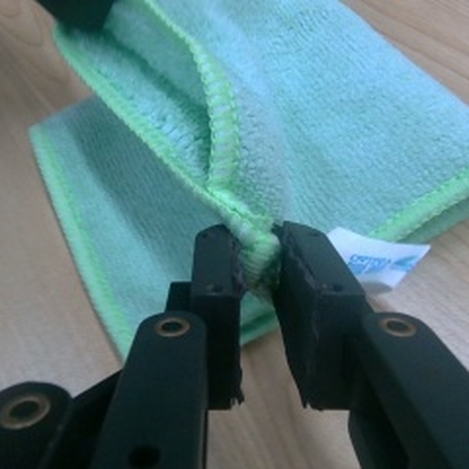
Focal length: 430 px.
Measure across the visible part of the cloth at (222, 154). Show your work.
Actual size ≈ 13.8 cm
Endpoints: (62, 220), (423, 72)
Size in pixels = √((423 − 62)² + (220 − 72)²) = 390 px
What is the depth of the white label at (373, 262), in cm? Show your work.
Actual size ≈ 1.2 cm
Endpoints: (368, 291), (378, 241)
Size in pixels = √((378 − 368)² + (291 − 241)²) = 51 px
Distance = focal length × actual size / size in pixels = 430 × 1.2 / 51 = 10.1 cm
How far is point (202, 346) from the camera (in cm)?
6.4
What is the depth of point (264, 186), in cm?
10.3
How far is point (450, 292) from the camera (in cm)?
12.5
